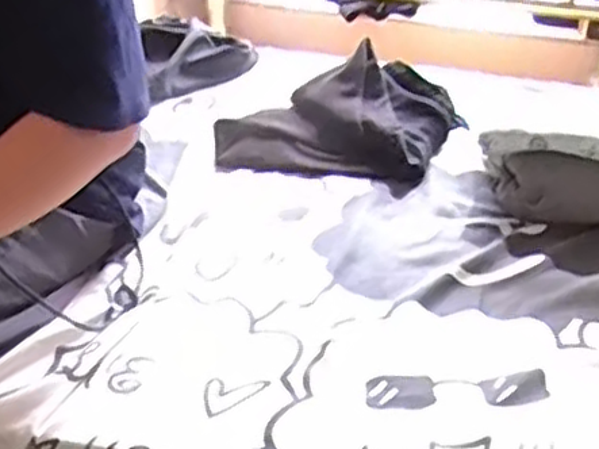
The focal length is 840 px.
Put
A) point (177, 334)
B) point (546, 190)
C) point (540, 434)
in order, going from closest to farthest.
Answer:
point (540, 434) < point (177, 334) < point (546, 190)

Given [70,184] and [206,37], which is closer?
[70,184]

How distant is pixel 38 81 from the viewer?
2.408 feet

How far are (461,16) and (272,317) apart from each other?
5.069 ft

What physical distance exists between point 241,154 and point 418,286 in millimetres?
361

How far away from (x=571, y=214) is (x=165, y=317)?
0.514 meters

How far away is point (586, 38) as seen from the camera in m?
2.132

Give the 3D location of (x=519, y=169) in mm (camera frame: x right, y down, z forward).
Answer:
(278, -69, 1049)

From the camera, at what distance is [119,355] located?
809 millimetres

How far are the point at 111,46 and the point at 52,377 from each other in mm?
304

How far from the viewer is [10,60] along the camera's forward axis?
2.405 feet

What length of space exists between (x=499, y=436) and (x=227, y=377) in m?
0.254

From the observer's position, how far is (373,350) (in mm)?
825

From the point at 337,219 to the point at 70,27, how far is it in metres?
0.449

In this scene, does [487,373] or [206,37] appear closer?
[487,373]

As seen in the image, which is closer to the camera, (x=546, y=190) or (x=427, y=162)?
(x=546, y=190)

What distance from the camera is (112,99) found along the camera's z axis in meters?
0.726

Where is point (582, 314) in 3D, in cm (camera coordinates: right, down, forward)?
(30.7, 9.8, 90.1)

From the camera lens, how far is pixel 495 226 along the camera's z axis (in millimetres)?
1041

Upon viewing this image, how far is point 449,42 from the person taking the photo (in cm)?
223.9

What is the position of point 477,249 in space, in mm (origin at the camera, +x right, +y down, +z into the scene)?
(212, 30, 988)

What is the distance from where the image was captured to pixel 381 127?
1159 mm

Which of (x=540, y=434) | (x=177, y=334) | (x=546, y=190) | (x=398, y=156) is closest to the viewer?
(x=540, y=434)
